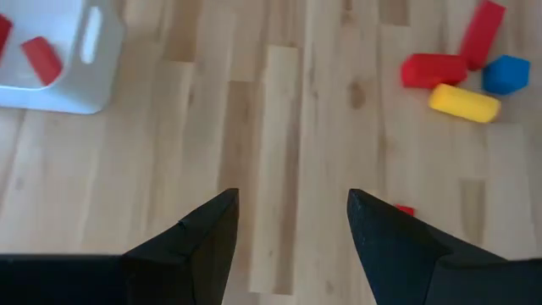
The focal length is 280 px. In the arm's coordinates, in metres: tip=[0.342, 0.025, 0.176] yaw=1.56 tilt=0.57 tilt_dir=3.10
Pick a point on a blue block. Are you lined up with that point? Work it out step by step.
Blue block: pixel (506, 71)
Going straight down, the gripper lands at: (279, 212)
Offset right in the picture ≈ 0.253 m
Offset up in the picture ≈ 0.154 m
Picture right, in the arm's axes = (cos(yaw), sin(yaw)) = (cos(1.56), sin(1.56)) = (0.011, 1.000)
Picture up, in the arm's axes = (-sin(yaw), cos(yaw)) = (-1.000, 0.011)
Move = offset right × picture right + offset up × picture up = 0.253 × (0.011, 1.000) + 0.154 × (-1.000, 0.011) = (-0.151, 0.255) m
Goal = tip + move = (0.342, 0.025) + (-0.151, 0.255) = (0.191, 0.280) m
Length of the move = √((-0.151)² + 0.255²) = 0.296 m
Lined up (within 0.02 m)? 0.296 ≥ 0.02, so no
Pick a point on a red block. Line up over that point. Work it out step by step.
Red block: pixel (429, 70)
Going straight down, the gripper lands at: (279, 212)
Offset right in the picture ≈ 0.165 m
Offset up in the picture ≈ 0.153 m
Picture right, in the arm's axes = (cos(yaw), sin(yaw)) = (cos(1.56), sin(1.56)) = (0.011, 1.000)
Picture up, in the arm's axes = (-sin(yaw), cos(yaw)) = (-1.000, 0.011)
Move = offset right × picture right + offset up × picture up = 0.165 × (0.011, 1.000) + 0.153 × (-1.000, 0.011) = (-0.151, 0.167) m
Goal = tip + move = (0.342, 0.025) + (-0.151, 0.167) = (0.191, 0.192) m
Length of the move = √((-0.151)² + 0.167²) = 0.225 m
Lined up before the move (within 0.02 m)? 0.225 ≥ 0.02, so no
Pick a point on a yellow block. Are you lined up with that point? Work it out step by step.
Yellow block: pixel (454, 101)
Going straight down, the gripper lands at: (279, 212)
Offset right in the picture ≈ 0.193 m
Offset up in the picture ≈ 0.120 m
Picture right, in the arm's axes = (cos(yaw), sin(yaw)) = (cos(1.56), sin(1.56)) = (0.011, 1.000)
Picture up, in the arm's axes = (-sin(yaw), cos(yaw)) = (-1.000, 0.011)
Move = offset right × picture right + offset up × picture up = 0.193 × (0.011, 1.000) + 0.120 × (-1.000, 0.011) = (-0.118, 0.194) m
Goal = tip + move = (0.342, 0.025) + (-0.118, 0.194) = (0.224, 0.219) m
Length of the move = √((-0.118)² + 0.194²) = 0.227 m
Lined up (within 0.02 m)? 0.227 ≥ 0.02, so no
